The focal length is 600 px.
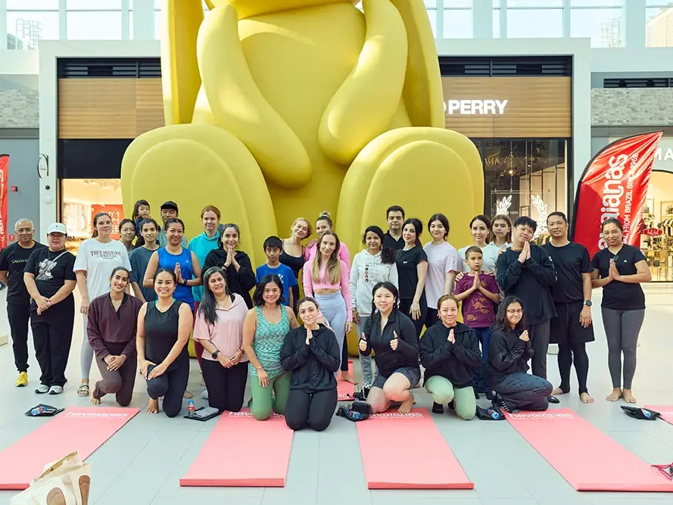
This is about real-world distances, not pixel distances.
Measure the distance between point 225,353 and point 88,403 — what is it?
1.06 meters

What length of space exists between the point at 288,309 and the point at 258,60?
2663mm

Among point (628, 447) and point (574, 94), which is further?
point (574, 94)

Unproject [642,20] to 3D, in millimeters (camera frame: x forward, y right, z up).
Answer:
(13458, 6727, 5115)

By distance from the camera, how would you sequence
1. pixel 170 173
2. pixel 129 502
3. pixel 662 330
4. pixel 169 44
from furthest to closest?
pixel 662 330 → pixel 169 44 → pixel 170 173 → pixel 129 502

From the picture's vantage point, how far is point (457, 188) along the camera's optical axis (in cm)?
502

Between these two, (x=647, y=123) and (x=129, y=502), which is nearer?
(x=129, y=502)

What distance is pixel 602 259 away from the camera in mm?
4094

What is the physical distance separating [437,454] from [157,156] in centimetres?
317

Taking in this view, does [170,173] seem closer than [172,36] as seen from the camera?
Yes

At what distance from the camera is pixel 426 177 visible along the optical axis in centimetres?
494

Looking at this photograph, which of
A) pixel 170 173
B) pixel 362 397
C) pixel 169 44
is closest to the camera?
pixel 362 397

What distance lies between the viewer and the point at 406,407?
3.75 meters

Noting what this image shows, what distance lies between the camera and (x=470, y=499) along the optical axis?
2547mm

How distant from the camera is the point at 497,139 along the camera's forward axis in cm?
1264

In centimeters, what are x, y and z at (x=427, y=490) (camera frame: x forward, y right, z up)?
(263, 39, -103)

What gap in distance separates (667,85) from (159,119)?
1052cm

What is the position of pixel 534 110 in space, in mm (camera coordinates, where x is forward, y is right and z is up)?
(12520, 4075, 2926)

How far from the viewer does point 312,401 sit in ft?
11.4

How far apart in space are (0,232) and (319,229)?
20.7ft

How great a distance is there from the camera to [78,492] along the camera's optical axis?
179 centimetres

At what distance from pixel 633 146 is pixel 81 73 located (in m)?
10.7

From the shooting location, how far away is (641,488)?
2.63 meters
